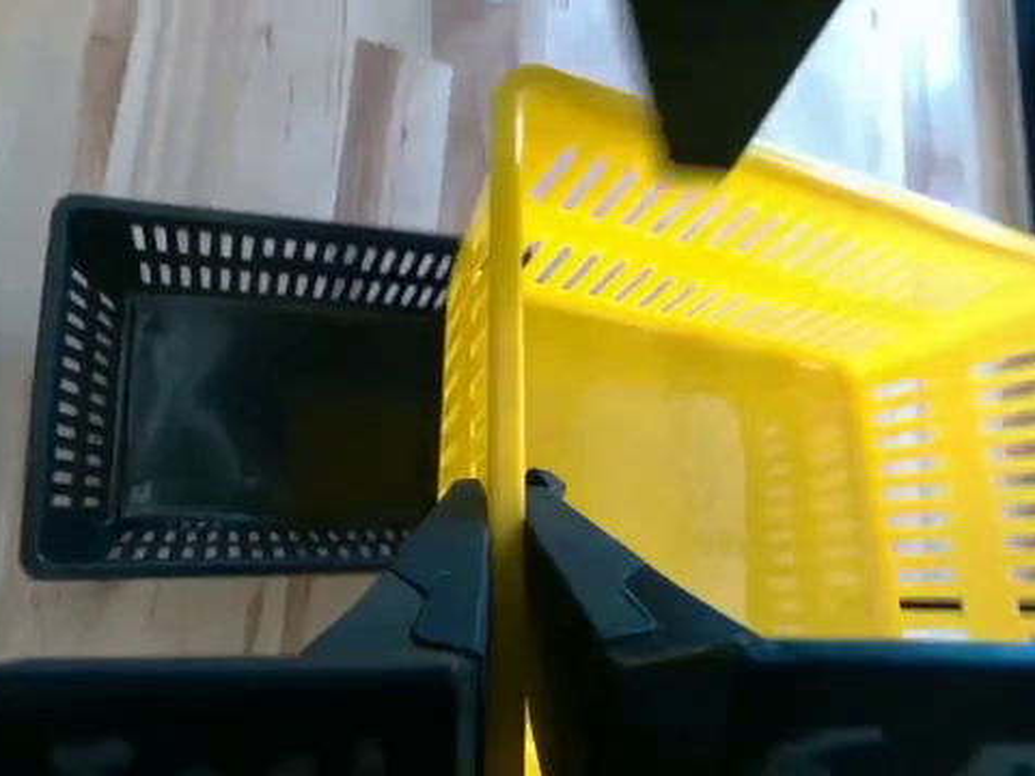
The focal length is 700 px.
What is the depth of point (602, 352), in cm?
18.5
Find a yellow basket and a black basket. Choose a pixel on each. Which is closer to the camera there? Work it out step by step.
Yellow basket: pixel (783, 352), depth ≈ 20.8 cm
Black basket: pixel (236, 430), depth ≈ 26.5 cm
Compare the depths: 20.8 < 26.5
Answer: yellow basket
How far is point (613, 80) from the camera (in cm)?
34.6
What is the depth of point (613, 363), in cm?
18.6
